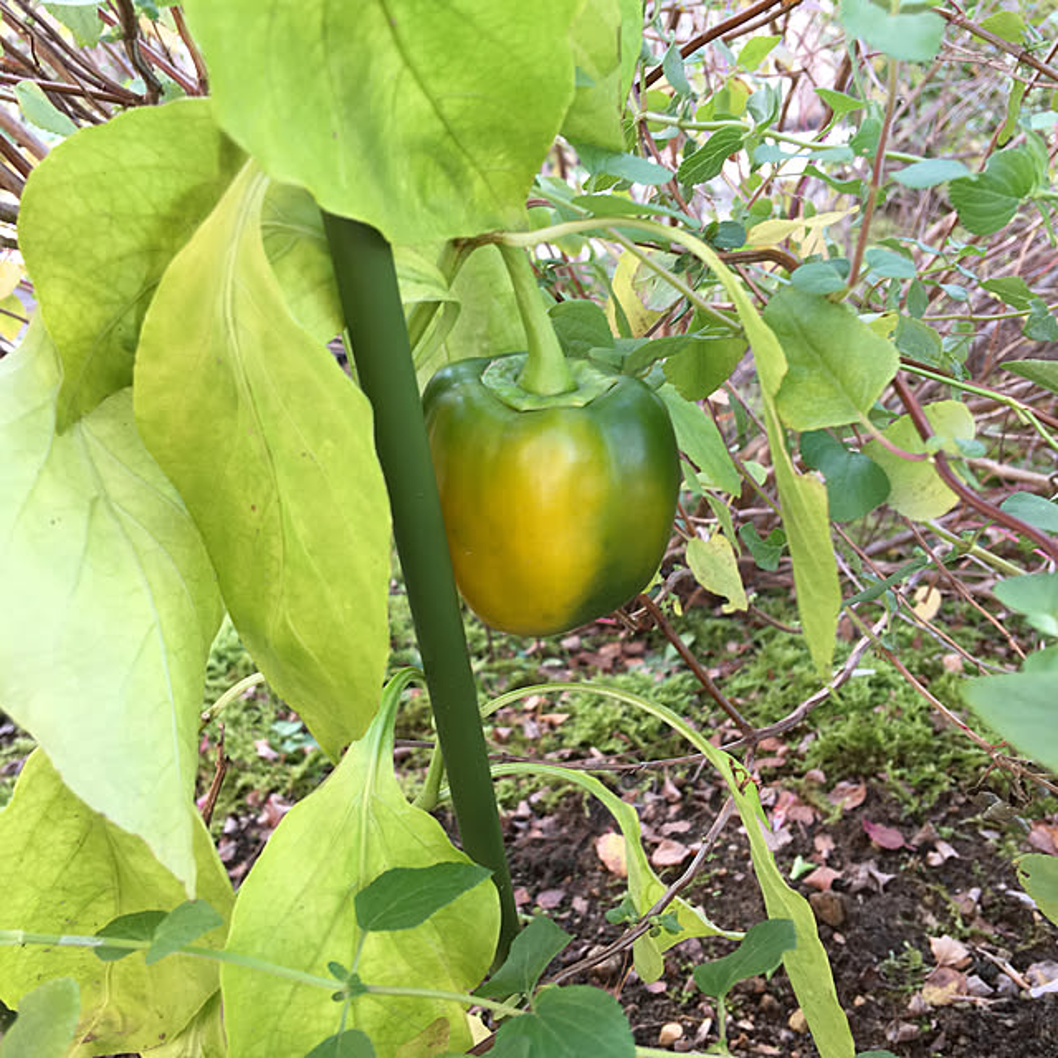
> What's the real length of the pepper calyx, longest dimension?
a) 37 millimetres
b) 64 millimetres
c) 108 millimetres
a
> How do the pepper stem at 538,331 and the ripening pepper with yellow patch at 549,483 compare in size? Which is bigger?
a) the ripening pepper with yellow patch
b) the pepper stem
a
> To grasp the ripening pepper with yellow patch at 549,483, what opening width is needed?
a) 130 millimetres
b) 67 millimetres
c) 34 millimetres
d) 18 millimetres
b
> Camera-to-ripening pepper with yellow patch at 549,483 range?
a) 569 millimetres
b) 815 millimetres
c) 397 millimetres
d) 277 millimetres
c
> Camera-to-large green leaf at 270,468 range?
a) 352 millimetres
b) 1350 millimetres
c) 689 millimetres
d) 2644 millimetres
a
